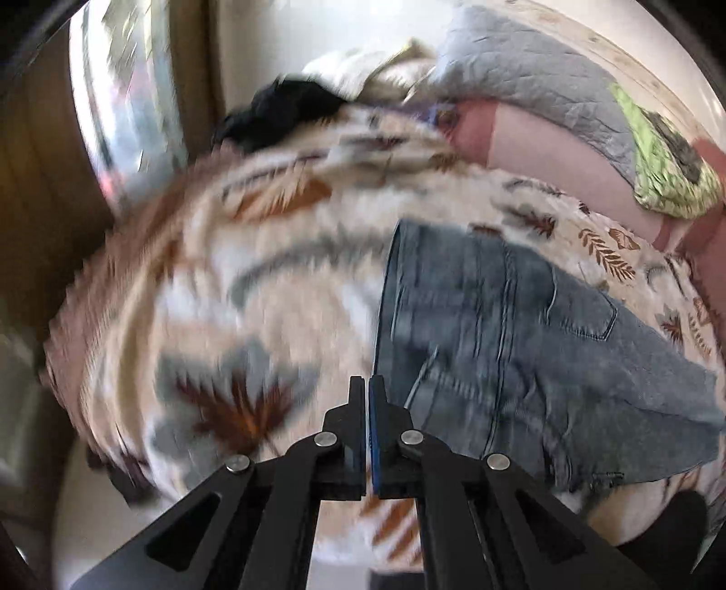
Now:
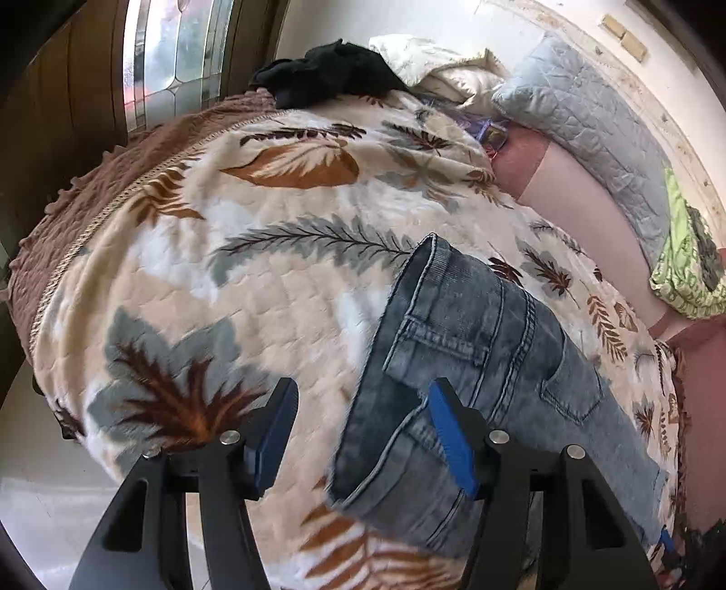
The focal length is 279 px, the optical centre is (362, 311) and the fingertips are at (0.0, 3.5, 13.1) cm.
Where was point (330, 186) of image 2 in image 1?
[310, 208]
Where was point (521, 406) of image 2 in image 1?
[527, 336]
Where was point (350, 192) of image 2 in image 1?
[328, 208]
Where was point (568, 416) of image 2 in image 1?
[586, 336]
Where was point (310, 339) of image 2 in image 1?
[326, 331]
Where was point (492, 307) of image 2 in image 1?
[469, 259]
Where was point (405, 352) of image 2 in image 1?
[405, 318]
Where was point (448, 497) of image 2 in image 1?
[481, 430]
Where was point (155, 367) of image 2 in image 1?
[203, 391]
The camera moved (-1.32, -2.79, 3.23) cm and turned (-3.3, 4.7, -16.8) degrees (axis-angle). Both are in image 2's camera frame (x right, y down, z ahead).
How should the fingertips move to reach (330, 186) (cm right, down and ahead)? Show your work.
In image 1: (310, 208)
Lens distortion: too large to triangulate
Depth ≈ 28.3 cm
Right of the camera ≈ -3.5 cm
Down from the camera ≈ -13.7 cm
Offset = (right, down, depth) − fingertips = (-3.5, -13.7, 28.3) − (0.0, 3.5, 13.1) = (-3.5, -17.2, 15.2) cm
Would closing now pinch that exact spot? no
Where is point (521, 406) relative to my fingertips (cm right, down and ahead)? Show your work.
In image 1: (527, 336)
Lens distortion: too large to triangulate
Depth ≈ 16.3 cm
Right of the camera ≈ 11.1 cm
Down from the camera ≈ 6.6 cm
Offset = (right, down, depth) − fingertips = (11.1, 6.6, 16.3) − (0.0, 3.5, 13.1) = (11.1, 3.1, 3.2) cm
Would closing now pinch that exact spot? no
